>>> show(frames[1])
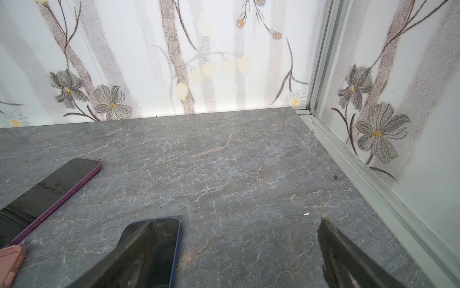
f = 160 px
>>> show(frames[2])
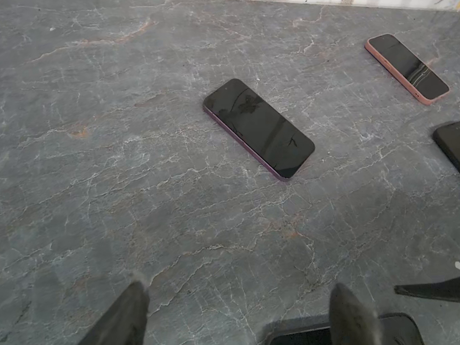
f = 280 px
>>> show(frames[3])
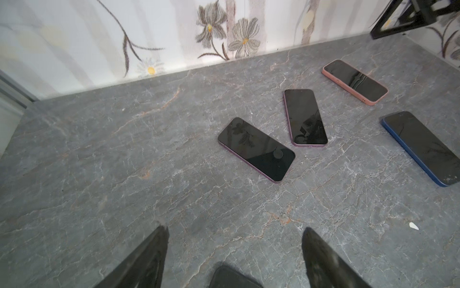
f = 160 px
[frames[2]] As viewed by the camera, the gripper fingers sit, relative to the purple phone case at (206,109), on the right.
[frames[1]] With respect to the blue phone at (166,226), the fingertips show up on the right side of the frame.
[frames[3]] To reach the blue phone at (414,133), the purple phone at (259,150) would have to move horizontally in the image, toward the right.
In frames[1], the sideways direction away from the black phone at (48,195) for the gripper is right.
